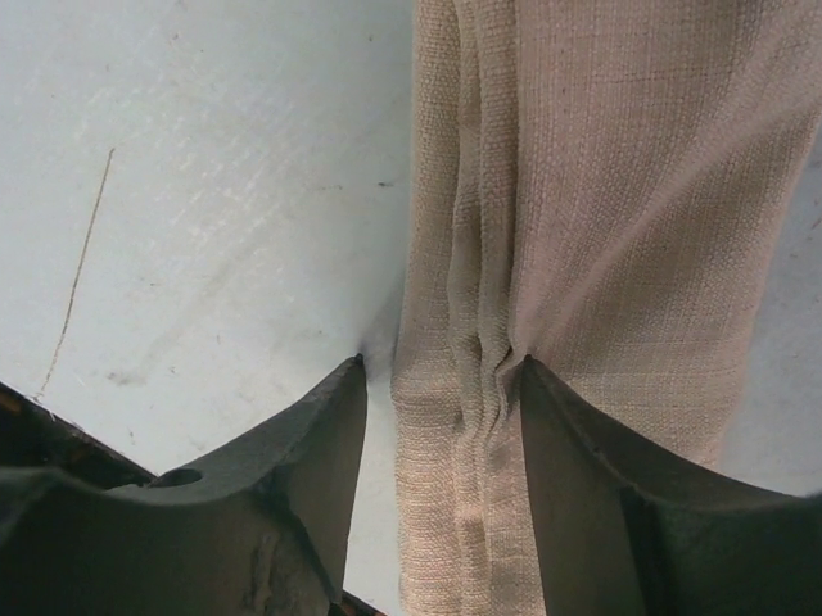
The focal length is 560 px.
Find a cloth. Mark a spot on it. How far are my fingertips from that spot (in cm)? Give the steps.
Where the fingertips would meet: at (441, 371), depth ≈ 14.9 cm
Cloth: at (618, 114), depth ≈ 11.4 cm
Ahead = object depth − fingertip depth = 11.4 − 14.9 = -3.5 cm
Right of the fingertips ≈ 3.7 cm
Down from the fingertips ≈ -5.7 cm
Straight-line distance = √(ahead² + right² + down²) = √((-3.5)² + 3.7² + (-5.7)²) = 7.6 cm
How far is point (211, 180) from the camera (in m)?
0.127
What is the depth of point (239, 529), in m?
0.058
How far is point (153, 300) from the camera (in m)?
0.139
